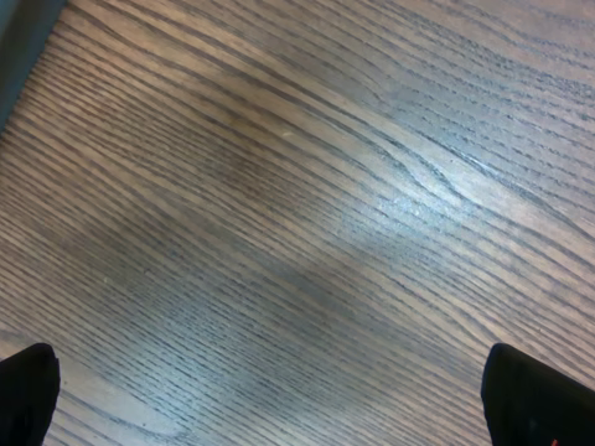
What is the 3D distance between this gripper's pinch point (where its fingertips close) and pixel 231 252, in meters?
0.082

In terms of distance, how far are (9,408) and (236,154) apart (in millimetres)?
118

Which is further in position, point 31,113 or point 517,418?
point 31,113

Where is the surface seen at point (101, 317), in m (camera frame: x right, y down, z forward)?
(-0.090, 0.043, 0.176)

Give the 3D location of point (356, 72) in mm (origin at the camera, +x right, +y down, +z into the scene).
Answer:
(23, -60, 163)

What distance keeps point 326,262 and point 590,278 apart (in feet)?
0.347

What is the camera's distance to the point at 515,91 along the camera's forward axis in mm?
163

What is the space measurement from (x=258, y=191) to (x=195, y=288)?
0.051 meters

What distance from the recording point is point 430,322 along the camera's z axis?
17.4 cm

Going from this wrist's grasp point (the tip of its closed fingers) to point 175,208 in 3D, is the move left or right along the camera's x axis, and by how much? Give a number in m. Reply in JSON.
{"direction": "left", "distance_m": 0.044}

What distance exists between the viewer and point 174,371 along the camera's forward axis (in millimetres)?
178

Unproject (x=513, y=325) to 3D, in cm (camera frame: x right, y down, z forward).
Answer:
(8.9, 4.2, 17.3)

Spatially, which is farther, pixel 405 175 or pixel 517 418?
pixel 405 175

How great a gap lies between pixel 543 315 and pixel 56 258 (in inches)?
8.31

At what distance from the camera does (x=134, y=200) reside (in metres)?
0.170

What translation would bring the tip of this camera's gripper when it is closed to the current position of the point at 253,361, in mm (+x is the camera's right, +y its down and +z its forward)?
(-11, 27, 82)

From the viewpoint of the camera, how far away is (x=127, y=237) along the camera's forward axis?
0.563 feet

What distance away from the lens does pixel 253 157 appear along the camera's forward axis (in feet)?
0.549

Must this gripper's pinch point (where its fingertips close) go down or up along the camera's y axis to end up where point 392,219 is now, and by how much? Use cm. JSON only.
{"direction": "up", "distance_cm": 3.5}

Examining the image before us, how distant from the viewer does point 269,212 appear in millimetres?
169

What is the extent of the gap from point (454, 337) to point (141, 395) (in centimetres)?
14.1

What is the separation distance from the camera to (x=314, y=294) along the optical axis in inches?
6.81

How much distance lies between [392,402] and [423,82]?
0.441ft

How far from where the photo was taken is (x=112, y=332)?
17.7 centimetres
